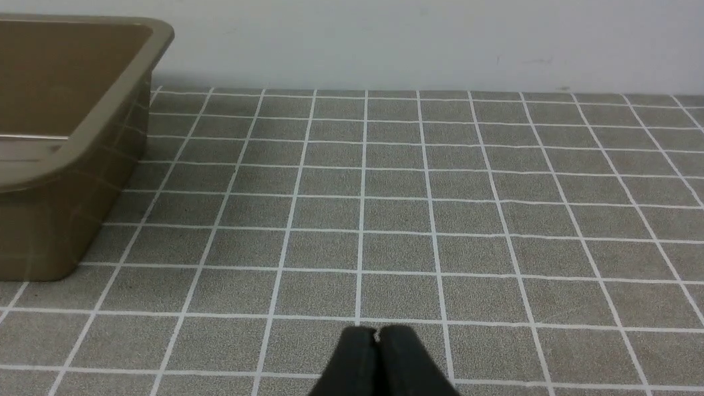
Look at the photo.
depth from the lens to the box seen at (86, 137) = 0.317 m
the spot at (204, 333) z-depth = 0.336 m
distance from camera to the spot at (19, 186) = 0.293 m
